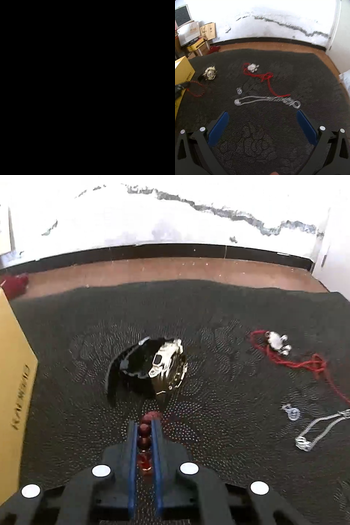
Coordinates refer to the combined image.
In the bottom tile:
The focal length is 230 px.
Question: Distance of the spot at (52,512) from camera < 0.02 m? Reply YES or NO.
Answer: NO.

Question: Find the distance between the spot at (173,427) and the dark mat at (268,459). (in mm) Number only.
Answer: 99

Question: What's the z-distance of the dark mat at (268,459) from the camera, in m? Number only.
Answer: 0.182

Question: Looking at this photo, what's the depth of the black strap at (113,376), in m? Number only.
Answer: 0.212

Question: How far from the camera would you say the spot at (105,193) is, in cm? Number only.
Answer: 108.0

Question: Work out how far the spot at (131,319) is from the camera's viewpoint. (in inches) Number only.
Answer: 11.8

